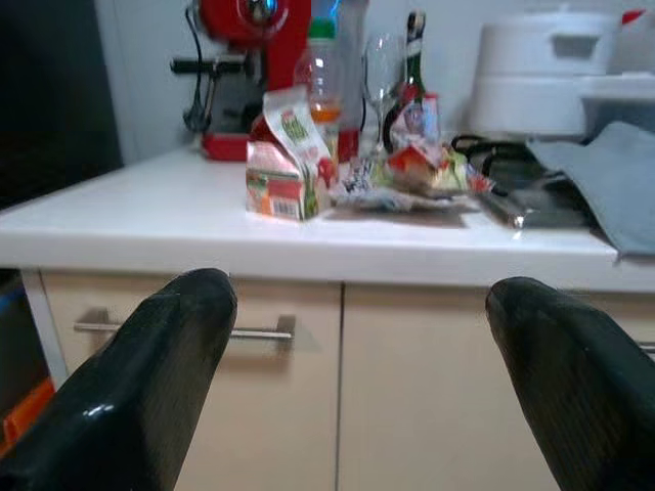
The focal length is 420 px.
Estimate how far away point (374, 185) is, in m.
0.366
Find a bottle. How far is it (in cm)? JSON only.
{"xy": [317, 72], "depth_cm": 42.2}
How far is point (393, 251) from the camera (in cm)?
32.7
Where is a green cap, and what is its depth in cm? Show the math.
Position in the image: (321, 28)
Edges: (309, 29), (335, 29)
Span in the image = 335 - 309 = 26 px
Physical span ≈ 2.6 cm
Depth = focal length × physical span / span in the image = 420 × 2.6 / 26 = 42.0 cm
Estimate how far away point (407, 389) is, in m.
0.394
